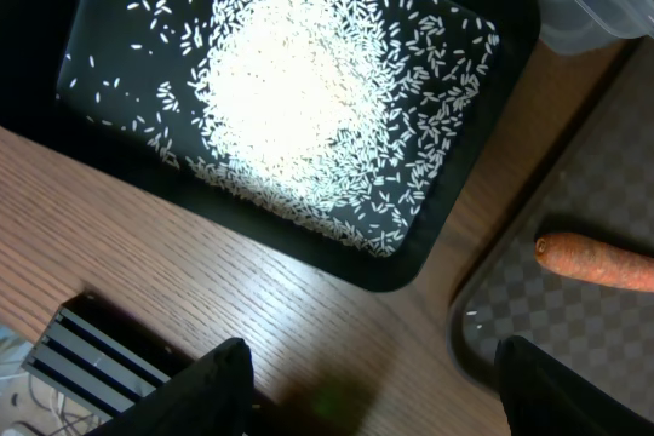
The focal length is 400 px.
In the camera's view, shifting the gripper which way, left or right, would narrow the sideways gap to the orange carrot @ (571, 254)? right
If the black tray @ (30, 26) were pushed sideways toward the image's nearest edge, would it go left or right? left
If the image were rotated by four quarter turns, would the black tray @ (30, 26) sit on the left or right? left
